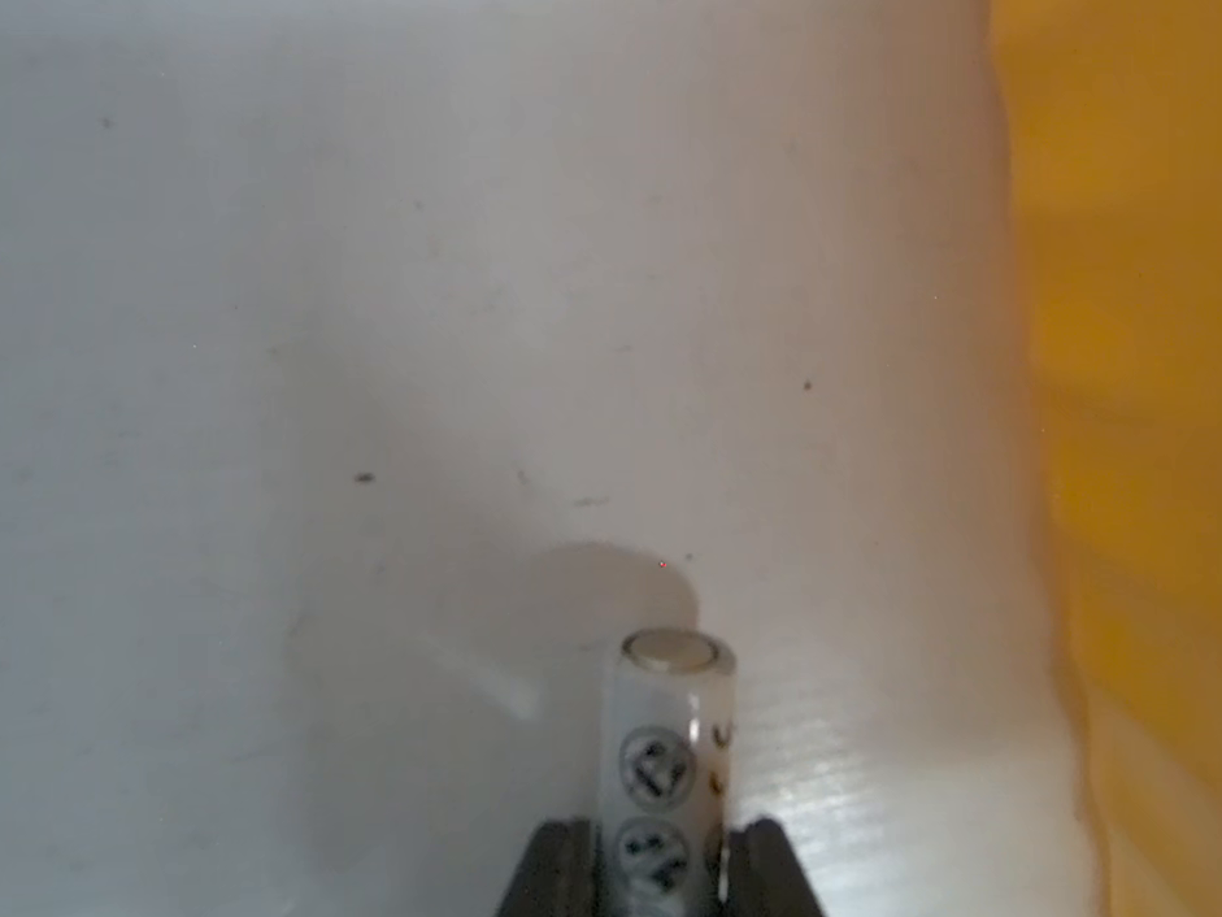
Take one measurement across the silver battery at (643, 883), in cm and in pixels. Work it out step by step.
Actual span ~ 1.3 cm
Opposite edges: (596, 880), (722, 888)
Span in pixels = sqrt((722 - 596)**2 + (888 - 880)**2) = 126 px
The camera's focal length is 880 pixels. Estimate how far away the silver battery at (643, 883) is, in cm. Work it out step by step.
Distance = focal length * actual span / span in pixels = 880 * 1.3 / 126 = 9.1 cm
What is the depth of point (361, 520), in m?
0.09
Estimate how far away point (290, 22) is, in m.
0.08
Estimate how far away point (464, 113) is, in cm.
8.8
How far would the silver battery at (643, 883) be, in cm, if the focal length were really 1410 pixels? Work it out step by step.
Distance = focal length * actual span / span in pixels = 1410 * 1.3 / 126 = 14.5 cm
